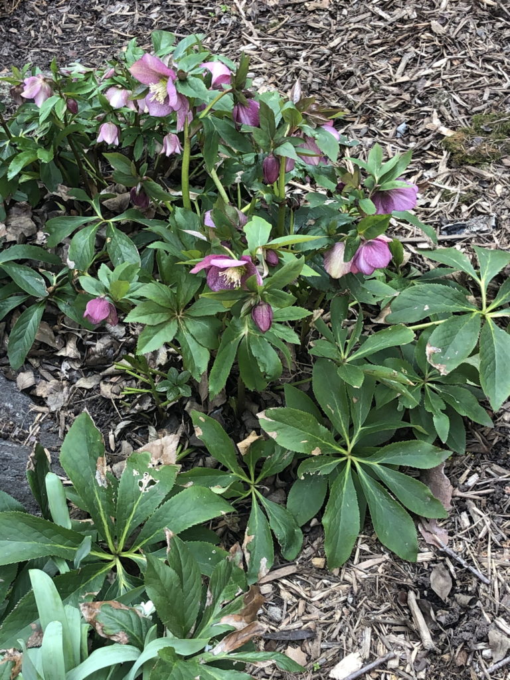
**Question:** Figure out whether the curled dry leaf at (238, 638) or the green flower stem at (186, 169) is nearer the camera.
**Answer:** In this photo, of the green flower stem at (186, 169) and the curled dry leaf at (238, 638), the one closer to the camera is the curled dry leaf.

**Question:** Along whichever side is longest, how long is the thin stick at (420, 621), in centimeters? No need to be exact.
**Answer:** In the real world, the longest dimension of the thin stick at (420, 621) is about 6 cm.

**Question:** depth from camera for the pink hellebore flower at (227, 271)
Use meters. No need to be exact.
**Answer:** The distance from the camera to the pink hellebore flower at (227, 271) is 0.80 m.

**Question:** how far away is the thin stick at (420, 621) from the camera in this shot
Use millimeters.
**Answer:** The thin stick at (420, 621) sits 878 mm from the camera.

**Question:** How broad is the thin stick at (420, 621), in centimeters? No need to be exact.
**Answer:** The thin stick at (420, 621) measures 1 cm across.

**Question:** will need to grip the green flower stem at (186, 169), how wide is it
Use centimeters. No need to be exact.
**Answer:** The width of the green flower stem at (186, 169) is 1 cm.

